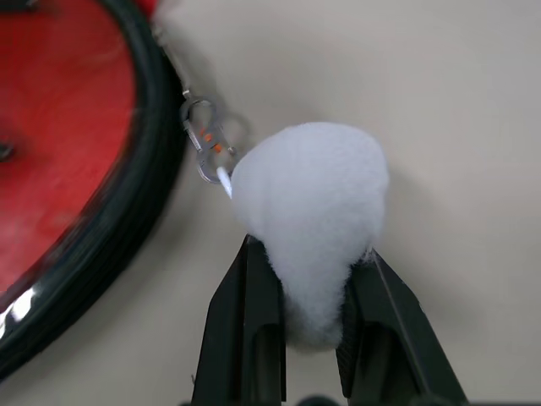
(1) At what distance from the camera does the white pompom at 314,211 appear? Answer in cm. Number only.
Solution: 6.7
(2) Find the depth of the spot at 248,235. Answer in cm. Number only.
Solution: 8.1
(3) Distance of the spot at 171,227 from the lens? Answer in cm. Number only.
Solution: 12.7
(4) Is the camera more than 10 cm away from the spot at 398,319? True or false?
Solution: false
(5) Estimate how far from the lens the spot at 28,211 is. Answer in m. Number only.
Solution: 0.116
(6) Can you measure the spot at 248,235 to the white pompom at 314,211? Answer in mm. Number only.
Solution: 21
